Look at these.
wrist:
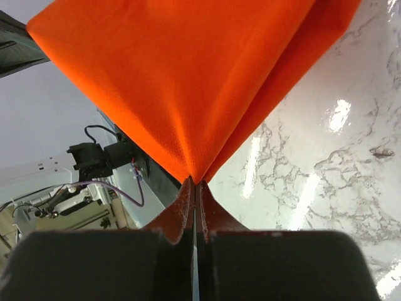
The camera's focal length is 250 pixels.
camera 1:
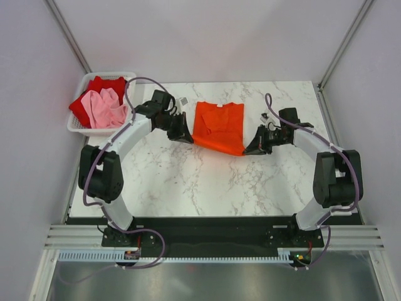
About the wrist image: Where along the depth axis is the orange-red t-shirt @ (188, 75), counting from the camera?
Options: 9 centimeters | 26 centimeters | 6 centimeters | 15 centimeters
15 centimeters
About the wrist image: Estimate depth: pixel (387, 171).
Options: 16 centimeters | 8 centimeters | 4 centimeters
16 centimeters
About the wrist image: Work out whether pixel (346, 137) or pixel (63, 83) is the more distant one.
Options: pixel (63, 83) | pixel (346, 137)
pixel (63, 83)
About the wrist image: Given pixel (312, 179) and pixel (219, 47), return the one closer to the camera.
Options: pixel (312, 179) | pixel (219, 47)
pixel (219, 47)
